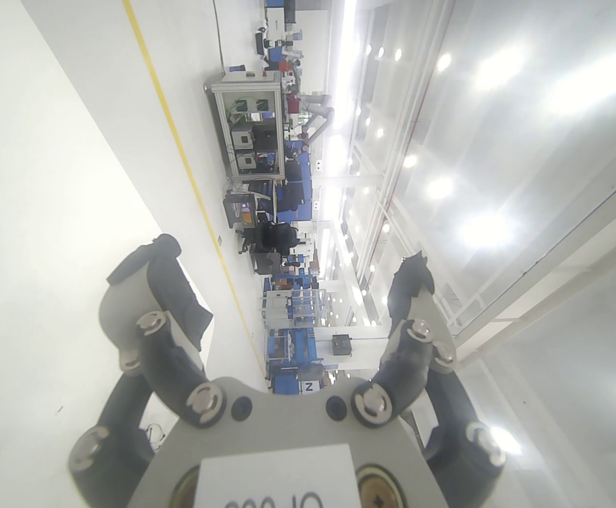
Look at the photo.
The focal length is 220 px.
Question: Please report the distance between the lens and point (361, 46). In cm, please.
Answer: 544.3

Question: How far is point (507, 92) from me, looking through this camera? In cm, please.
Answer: 351.4

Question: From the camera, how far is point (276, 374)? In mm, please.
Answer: 6050

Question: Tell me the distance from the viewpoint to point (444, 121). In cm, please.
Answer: 458.0

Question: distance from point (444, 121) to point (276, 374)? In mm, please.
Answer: 7157

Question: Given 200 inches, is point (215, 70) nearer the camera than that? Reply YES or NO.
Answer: YES.

